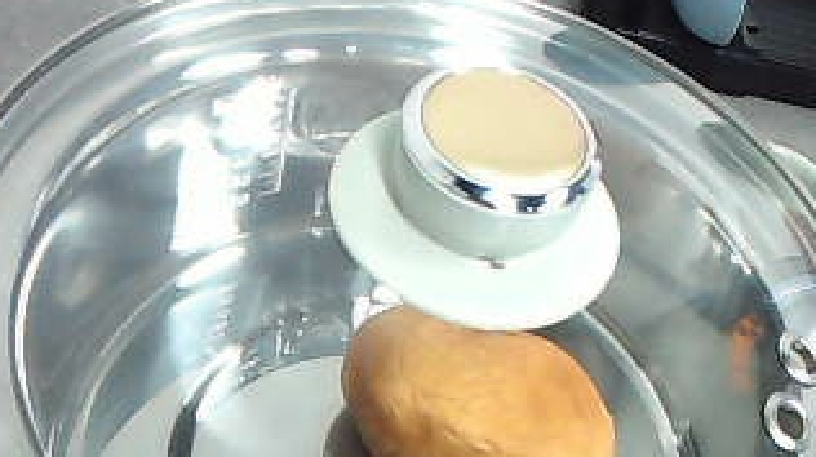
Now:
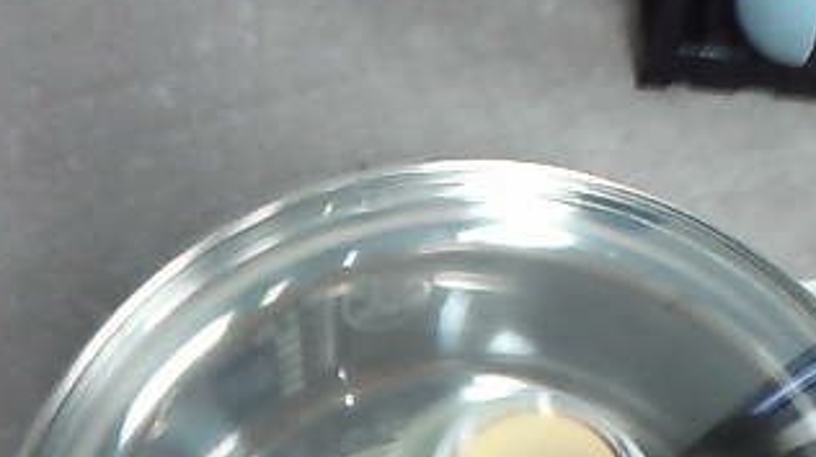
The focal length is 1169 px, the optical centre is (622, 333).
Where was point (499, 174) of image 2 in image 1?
out of view
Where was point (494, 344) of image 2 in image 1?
hidden
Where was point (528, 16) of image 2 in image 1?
out of view
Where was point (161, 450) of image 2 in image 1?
[114, 175]
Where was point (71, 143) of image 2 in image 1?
[24, 27]
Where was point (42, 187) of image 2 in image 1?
out of view
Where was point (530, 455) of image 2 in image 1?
[498, 112]
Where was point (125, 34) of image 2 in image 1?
out of view
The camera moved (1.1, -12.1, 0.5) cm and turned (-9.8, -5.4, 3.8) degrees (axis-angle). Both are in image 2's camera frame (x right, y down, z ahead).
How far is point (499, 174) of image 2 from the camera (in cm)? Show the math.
In image 1: out of view, so can't triangulate
Depth by eye ~ 34.8 cm
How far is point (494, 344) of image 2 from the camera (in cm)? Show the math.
In image 1: hidden, so can't triangulate
Depth by eye ~ 40.2 cm
